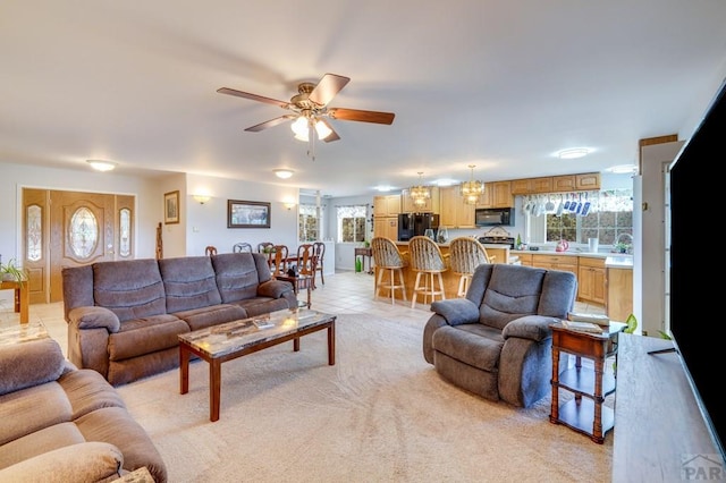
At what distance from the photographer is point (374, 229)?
8906mm

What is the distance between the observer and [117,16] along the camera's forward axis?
1.63 meters

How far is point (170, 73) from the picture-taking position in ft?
7.26

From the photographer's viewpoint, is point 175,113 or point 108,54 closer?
point 108,54

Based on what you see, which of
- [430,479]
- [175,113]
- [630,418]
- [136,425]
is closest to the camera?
[630,418]

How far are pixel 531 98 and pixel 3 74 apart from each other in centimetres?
380

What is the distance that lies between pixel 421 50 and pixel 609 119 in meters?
2.36

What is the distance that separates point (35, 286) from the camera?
18.2 ft

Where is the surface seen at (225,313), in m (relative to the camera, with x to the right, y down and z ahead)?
(-1.38, 0.72, 3.30)

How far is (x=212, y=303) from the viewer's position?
3.71 metres

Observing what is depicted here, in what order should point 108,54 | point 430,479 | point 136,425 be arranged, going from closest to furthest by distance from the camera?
point 136,425 < point 430,479 < point 108,54

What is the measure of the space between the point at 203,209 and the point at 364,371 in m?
4.85

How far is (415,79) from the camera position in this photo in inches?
90.4

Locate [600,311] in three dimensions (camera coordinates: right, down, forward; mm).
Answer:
(3793, 1114, 5242)

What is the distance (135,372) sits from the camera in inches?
105

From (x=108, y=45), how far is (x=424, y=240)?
4027mm

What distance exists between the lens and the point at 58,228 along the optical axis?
18.8 feet

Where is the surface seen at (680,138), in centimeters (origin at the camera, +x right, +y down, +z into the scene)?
(335, -109, 347)

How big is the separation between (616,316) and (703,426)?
12.5ft

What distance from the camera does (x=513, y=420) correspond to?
2186 millimetres

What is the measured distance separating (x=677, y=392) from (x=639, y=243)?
233 cm

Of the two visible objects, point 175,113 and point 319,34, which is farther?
point 175,113

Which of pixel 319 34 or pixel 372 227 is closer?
pixel 319 34
